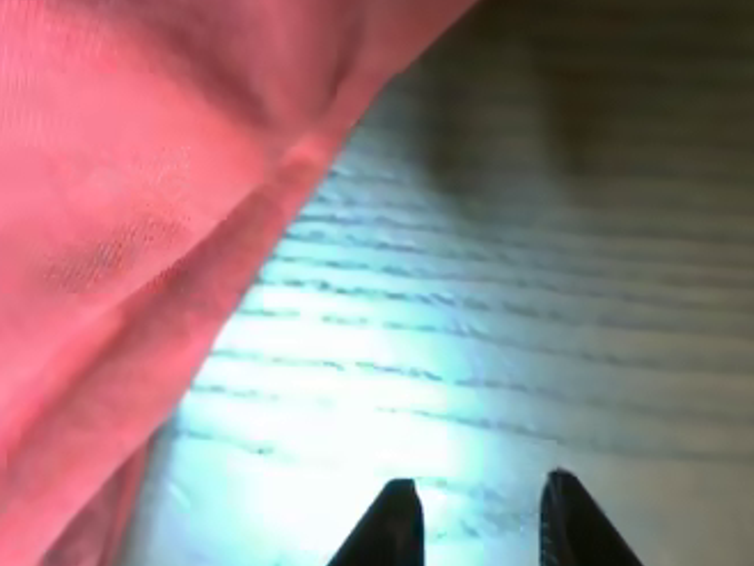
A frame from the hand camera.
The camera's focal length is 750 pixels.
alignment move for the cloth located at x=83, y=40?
left 5.8 centimeters; up 5.6 centimeters
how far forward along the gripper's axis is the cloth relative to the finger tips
4.0 centimeters
